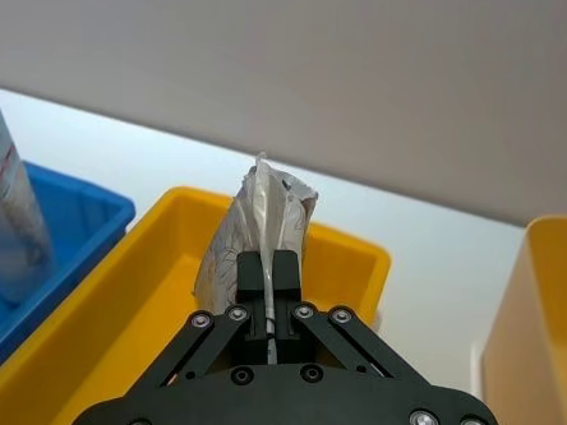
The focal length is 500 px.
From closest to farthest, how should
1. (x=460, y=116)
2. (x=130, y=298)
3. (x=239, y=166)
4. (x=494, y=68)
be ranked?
1. (x=130, y=298)
2. (x=494, y=68)
3. (x=460, y=116)
4. (x=239, y=166)

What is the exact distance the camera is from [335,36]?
1.531 ft

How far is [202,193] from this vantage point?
40.1cm

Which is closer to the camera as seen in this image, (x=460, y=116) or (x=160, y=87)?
(x=460, y=116)

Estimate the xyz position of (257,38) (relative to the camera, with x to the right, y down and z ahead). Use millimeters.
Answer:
(-26, -174, 492)

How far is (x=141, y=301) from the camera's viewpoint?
38.4cm

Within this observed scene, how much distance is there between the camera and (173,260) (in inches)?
16.45

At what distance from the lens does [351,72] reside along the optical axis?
0.48 meters

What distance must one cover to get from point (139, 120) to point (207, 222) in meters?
0.26

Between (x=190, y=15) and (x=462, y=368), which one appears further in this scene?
(x=190, y=15)

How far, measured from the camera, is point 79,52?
0.57 metres

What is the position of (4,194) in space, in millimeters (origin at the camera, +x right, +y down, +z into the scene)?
(-178, -11, 306)

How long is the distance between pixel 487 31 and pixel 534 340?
0.27 metres

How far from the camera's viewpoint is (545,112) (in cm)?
45.1

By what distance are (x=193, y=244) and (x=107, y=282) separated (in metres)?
0.10

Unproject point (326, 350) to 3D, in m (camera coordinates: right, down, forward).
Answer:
(0.011, 0.037, 0.138)

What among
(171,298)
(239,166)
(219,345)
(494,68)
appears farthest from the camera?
(239,166)

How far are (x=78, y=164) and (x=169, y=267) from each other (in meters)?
0.19

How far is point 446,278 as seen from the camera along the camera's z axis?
450mm

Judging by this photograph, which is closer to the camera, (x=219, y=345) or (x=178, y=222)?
(x=219, y=345)

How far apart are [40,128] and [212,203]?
0.30m

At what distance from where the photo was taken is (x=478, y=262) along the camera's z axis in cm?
47.1

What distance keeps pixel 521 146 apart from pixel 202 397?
0.45 m
